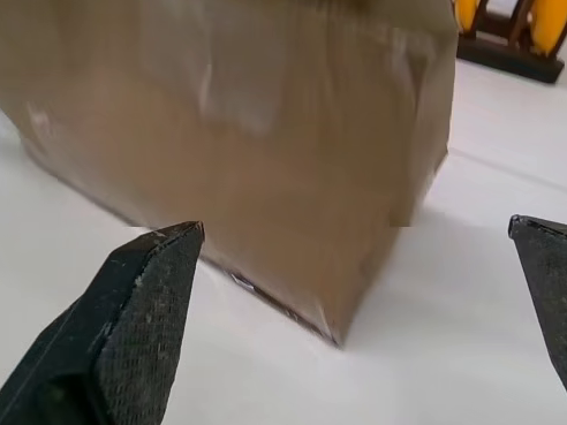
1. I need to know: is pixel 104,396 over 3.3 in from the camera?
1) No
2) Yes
1
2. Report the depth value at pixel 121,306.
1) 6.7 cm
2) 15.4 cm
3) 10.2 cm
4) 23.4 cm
1
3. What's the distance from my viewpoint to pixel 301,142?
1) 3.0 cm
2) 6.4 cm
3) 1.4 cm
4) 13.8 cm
4
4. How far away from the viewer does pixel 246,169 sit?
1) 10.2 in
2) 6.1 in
2
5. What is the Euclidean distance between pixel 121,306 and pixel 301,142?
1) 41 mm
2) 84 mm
2
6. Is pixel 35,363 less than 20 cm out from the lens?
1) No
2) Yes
2
